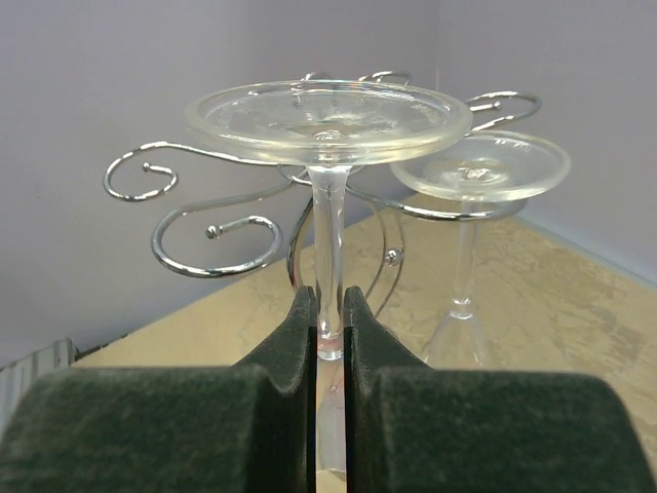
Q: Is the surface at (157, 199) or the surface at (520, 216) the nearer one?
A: surface at (157, 199)
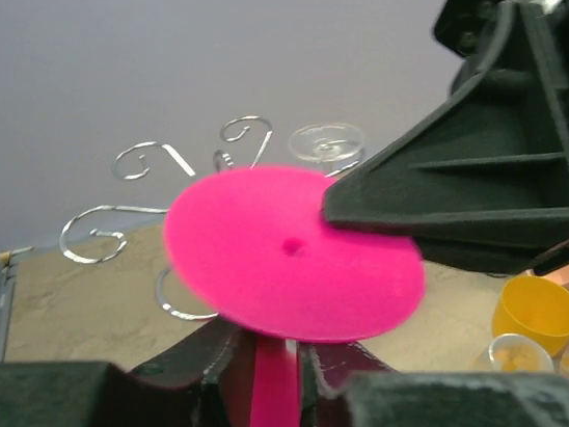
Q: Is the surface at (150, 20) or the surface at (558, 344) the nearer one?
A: surface at (558, 344)
